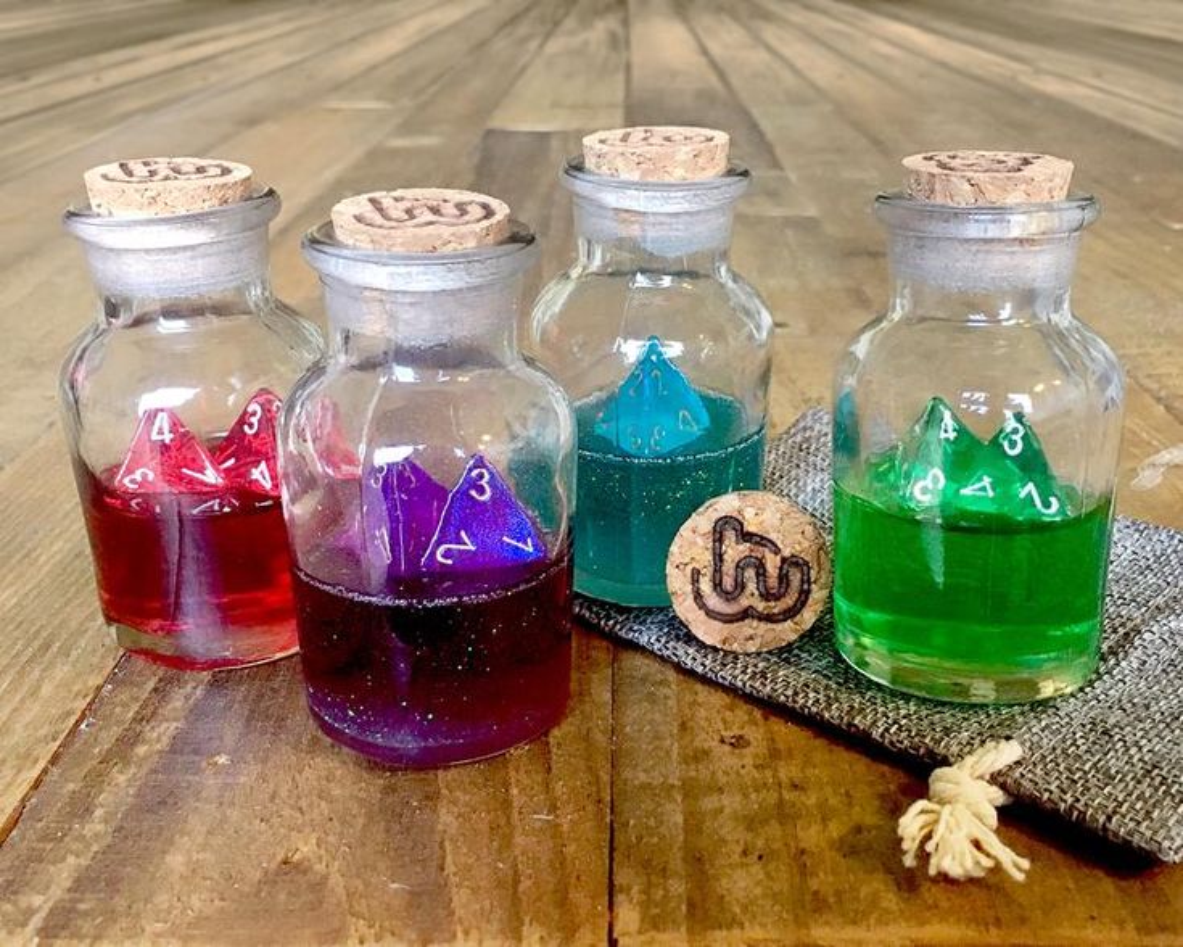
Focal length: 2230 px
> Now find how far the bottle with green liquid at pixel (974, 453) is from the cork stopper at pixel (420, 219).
Approximately 11 cm.
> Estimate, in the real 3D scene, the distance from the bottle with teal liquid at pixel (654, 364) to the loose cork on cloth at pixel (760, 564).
Approximately 5 cm.
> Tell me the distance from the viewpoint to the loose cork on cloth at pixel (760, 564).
Approximately 42 cm.
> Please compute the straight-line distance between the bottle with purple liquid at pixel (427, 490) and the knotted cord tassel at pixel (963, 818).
Approximately 11 cm.
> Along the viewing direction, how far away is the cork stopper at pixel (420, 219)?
Approximately 38 cm.
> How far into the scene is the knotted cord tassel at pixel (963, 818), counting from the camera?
Approximately 36 cm.
